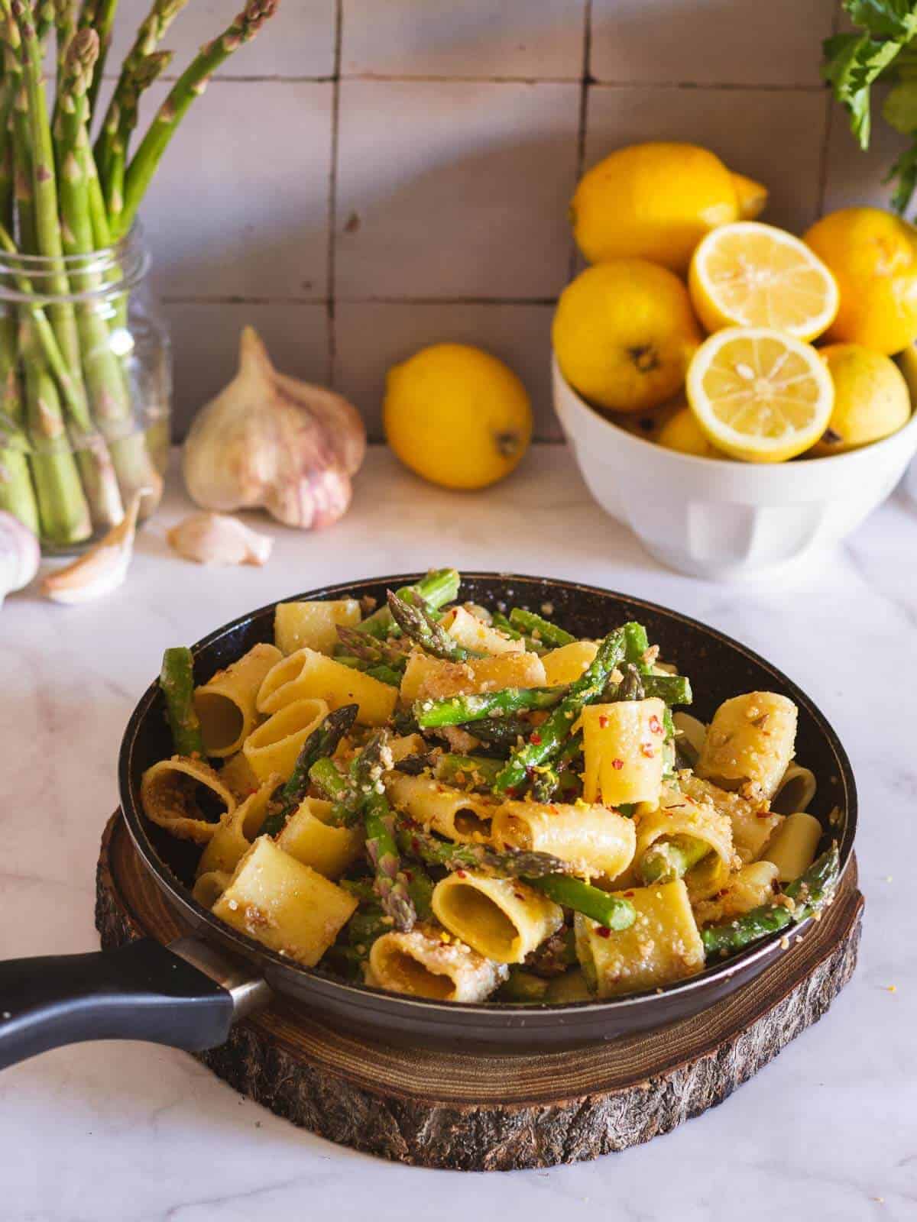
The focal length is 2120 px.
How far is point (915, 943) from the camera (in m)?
0.734
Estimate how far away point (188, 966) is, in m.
0.637
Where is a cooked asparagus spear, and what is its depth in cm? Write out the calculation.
Position in the image: (562, 716)
Opposite edges: (501, 792), (623, 632)
Size in the image = sqrt((623 - 501)**2 + (792 - 632)**2) = 201 px
Real size ~ 6.6 cm
Distance = focal length * real size / size in the image = 2120 * 6.6 / 201 = 69.6 cm
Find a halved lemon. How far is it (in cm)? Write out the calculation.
Position in the image: (761, 281)
Opposite edges: (691, 260), (837, 303)
Size in the image = sqrt((837 - 691)**2 + (303 - 260)**2) = 152 px
Real size ~ 6.3 cm
Distance = focal length * real size / size in the image = 2120 * 6.3 / 152 = 87.9 cm
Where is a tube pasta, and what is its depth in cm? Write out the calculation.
Position in the image: (284, 903)
Opposite edges: (232, 875), (338, 932)
Size in the image = sqrt((338 - 232)**2 + (932 - 875)**2) = 120 px
Real size ~ 3.8 cm
Distance = focal length * real size / size in the image = 2120 * 3.8 / 120 = 67.1 cm
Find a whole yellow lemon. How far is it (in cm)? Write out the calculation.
Position in the image: (656, 203)
Opposite edges: (572, 220), (763, 189)
Size in the image = sqrt((763 - 572)**2 + (220 - 189)**2) = 193 px
Real size ~ 8.3 cm
Distance = focal length * real size / size in the image = 2120 * 8.3 / 193 = 91.2 cm
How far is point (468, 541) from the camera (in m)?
0.947
